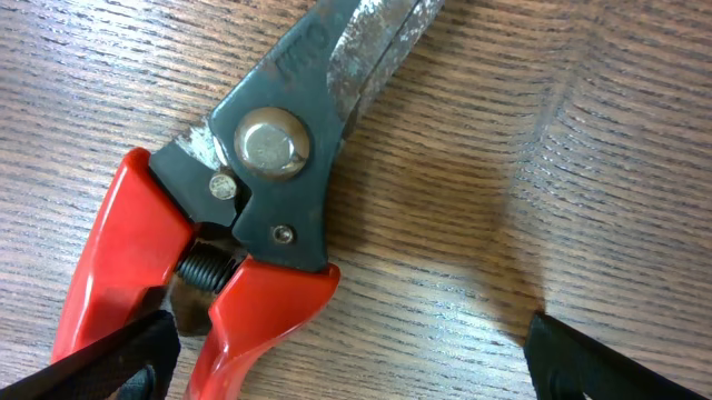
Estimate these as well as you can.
camera-to-point at (447,175) distance - 8.2 centimetres
front-most of the point at (512,36), the point at (401,337) - the point at (512,36)
Distance (the point at (388,177), the point at (100,43)) - 6.7 centimetres
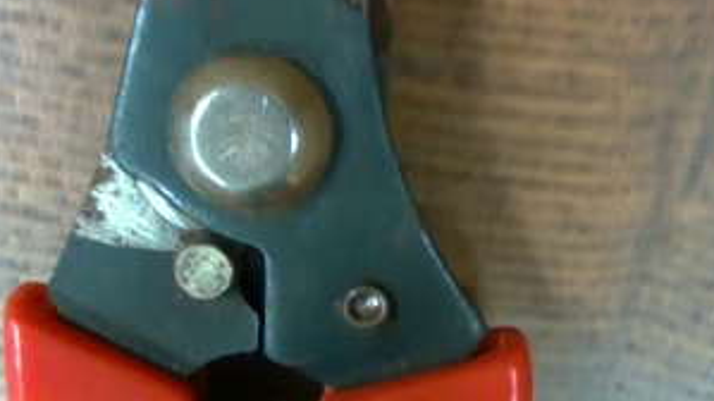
camera-to-point at (476,156) distance - 8.0 centimetres
Distance (the point at (323,270), the point at (476,156)) - 2.1 centimetres
